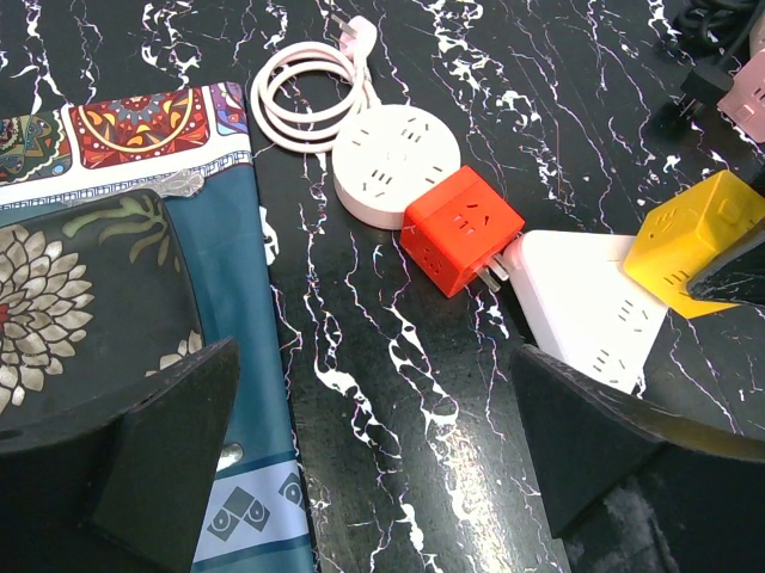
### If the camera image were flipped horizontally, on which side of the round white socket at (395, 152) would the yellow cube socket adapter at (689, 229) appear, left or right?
left

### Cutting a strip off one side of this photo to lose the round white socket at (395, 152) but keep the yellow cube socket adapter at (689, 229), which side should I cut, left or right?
left

